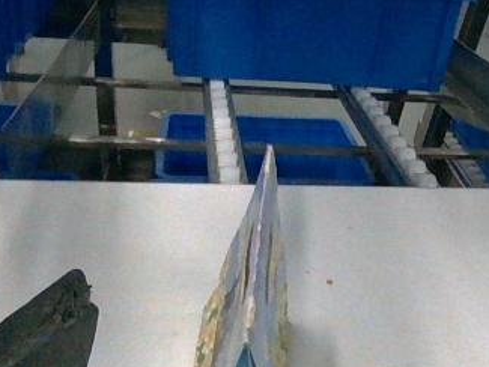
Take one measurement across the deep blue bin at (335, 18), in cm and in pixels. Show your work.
Physical size ≈ 43.4 cm
Endpoints: (167, 6), (453, 28)
Size in pixels = sqrt((453 - 167)^2 + (28 - 6)^2) = 287 px
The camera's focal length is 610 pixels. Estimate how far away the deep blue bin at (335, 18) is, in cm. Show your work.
Depth = focal length * physical size / size in pixels = 610 * 43.4 / 287 = 92.2 cm
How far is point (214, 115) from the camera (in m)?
0.802
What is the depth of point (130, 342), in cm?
38.6
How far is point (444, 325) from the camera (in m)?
0.431
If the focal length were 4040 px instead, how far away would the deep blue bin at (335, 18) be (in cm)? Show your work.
Depth = focal length * physical size / size in pixels = 4040 * 43.4 / 287 = 610.9 cm
